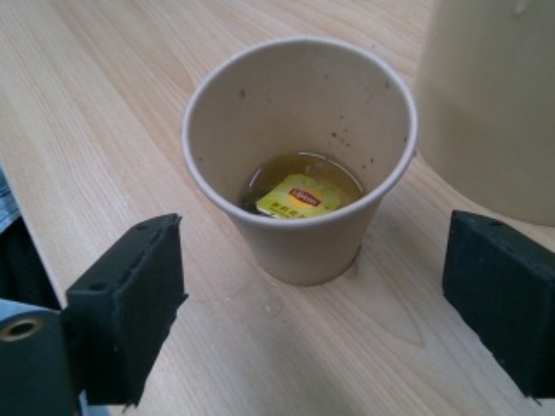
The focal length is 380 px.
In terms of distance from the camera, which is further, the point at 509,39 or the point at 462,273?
the point at 509,39

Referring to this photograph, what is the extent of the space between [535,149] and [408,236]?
0.064 metres

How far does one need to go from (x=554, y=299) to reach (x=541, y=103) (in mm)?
92

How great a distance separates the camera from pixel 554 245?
0.566ft

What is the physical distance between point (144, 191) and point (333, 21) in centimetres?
17.7

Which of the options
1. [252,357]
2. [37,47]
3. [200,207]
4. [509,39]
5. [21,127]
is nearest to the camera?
[509,39]

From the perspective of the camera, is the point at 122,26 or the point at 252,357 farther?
the point at 122,26

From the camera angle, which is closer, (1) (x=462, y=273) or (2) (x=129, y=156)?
(1) (x=462, y=273)

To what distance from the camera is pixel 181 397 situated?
0.155 meters

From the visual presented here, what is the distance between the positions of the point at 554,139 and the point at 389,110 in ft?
0.214

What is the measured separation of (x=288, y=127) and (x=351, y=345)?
0.319 ft

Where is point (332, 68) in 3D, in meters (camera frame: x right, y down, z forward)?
(0.020, -0.051, 0.137)

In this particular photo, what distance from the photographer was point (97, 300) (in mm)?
64

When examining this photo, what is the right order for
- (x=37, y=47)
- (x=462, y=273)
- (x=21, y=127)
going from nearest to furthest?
(x=462, y=273) < (x=21, y=127) < (x=37, y=47)

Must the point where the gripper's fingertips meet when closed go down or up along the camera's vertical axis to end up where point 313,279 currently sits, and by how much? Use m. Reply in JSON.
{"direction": "down", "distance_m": 0.025}

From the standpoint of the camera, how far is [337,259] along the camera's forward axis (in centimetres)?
15.2

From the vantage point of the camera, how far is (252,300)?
0.172 meters

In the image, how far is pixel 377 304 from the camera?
6.57 inches

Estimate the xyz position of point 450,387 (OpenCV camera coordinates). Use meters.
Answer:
(0.069, 0.072, 0.149)

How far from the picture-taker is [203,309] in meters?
0.172

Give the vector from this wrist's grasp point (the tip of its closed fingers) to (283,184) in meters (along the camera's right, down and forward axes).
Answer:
(-0.007, -0.017, 0.059)

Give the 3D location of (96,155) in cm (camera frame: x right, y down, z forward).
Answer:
(-10.7, -3.1, 22.3)

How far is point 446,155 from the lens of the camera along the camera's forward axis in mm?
183

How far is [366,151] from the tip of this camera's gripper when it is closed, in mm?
55

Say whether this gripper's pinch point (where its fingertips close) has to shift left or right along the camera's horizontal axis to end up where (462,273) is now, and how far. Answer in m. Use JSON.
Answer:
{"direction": "right", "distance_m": 0.036}

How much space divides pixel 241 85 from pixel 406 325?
0.393ft

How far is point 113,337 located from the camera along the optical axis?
0.215ft
